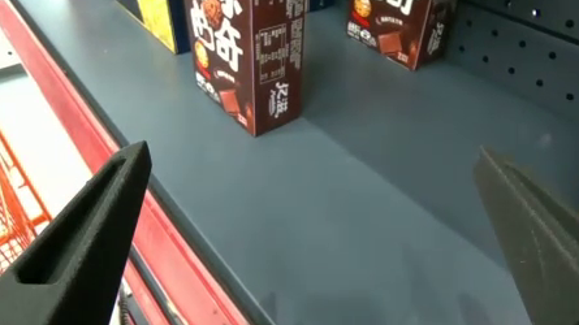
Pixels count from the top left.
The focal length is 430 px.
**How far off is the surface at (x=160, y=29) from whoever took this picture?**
about 17.0 centimeters

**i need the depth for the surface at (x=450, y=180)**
about 11.8 centimeters

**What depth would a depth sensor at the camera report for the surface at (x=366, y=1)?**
about 16.0 centimeters

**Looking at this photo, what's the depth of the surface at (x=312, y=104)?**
about 13.9 centimeters

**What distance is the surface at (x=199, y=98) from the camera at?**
about 14.3 centimeters

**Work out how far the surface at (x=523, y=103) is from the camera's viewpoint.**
about 13.9 centimeters

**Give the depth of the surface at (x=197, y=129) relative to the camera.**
about 13.3 centimeters

